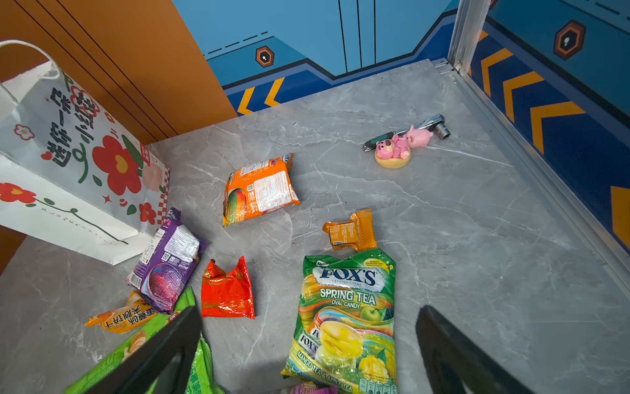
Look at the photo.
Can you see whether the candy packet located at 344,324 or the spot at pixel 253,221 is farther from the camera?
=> The spot at pixel 253,221
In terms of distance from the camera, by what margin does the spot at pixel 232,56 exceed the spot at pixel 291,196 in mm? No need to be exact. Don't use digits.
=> One hundred thirty-three millimetres
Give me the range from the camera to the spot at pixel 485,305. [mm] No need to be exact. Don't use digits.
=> Two hundred sixty-eight millimetres
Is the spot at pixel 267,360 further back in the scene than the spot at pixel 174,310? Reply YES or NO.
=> NO
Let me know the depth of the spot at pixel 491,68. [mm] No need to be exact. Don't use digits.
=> Four hundred sixty-seven millimetres
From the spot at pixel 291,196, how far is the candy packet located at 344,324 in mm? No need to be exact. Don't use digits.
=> Two hundred two millimetres
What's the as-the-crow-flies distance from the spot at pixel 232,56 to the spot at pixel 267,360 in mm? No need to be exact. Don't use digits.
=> Five hundred seventy-two millimetres
